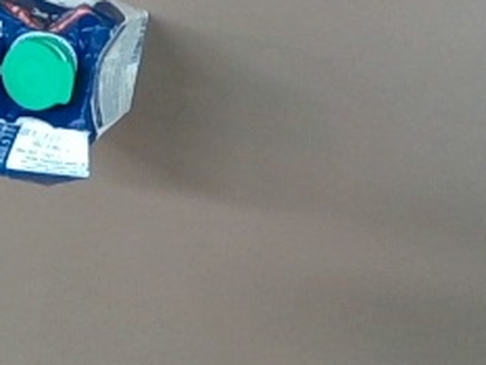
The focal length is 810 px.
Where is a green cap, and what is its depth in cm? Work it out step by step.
Pixel: (38, 69)
Edge pixels: (38, 32), (38, 109)
Apparent span = 109 - 32 = 77 px
Real span ≈ 3.5 cm
Distance from the camera = focal length × real span / apparent span = 810 × 3.5 / 77 = 36.8 cm
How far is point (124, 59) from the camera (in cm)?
47.4
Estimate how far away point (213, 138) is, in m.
0.563
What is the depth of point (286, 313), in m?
0.586
